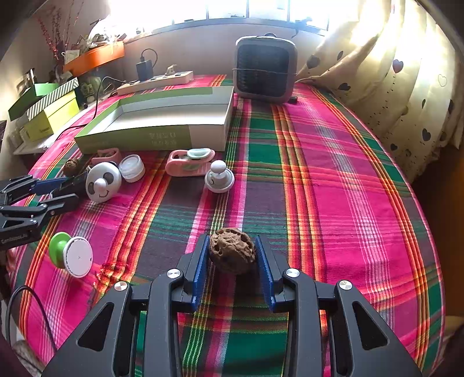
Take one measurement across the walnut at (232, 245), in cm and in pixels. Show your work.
Actual size ≈ 2.9 cm
Edge pixels: (231, 273), (233, 227)
Size in the image = √((233 - 231)² + (273 - 227)²) = 46 px
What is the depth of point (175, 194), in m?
0.161
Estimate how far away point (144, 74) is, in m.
0.416
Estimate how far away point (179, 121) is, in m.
0.254
